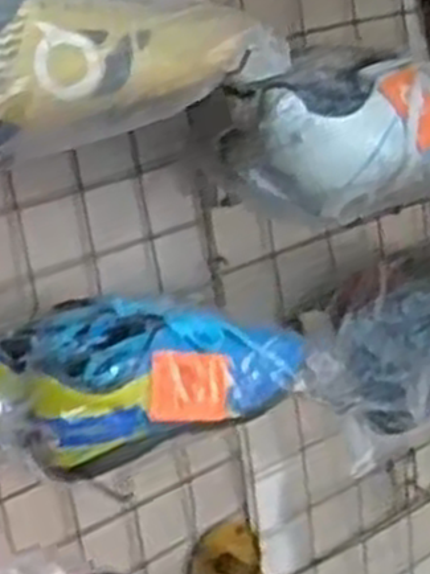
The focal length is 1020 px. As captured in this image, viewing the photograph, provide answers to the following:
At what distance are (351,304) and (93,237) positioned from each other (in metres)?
0.201

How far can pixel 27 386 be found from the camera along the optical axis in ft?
2.052

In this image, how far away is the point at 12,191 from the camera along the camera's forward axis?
2.360 feet

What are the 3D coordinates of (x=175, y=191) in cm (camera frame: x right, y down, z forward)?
(-3.0, -7.4, 78.3)

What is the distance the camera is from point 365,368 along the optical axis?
753 mm

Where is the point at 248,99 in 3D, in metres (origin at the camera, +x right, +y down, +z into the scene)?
(0.022, -0.125, 0.673)

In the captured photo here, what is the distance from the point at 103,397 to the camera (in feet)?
2.029

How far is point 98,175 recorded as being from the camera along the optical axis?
2.453ft

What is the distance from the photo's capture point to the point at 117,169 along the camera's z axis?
2.472ft

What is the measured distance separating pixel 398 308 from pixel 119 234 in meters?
0.216

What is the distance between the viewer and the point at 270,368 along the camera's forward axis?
68.8 cm

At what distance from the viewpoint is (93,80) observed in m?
0.546

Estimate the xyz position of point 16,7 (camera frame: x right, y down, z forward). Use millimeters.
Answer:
(-105, -147, 532)

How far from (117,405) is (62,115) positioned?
0.178 meters

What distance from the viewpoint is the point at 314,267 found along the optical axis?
87.2 centimetres
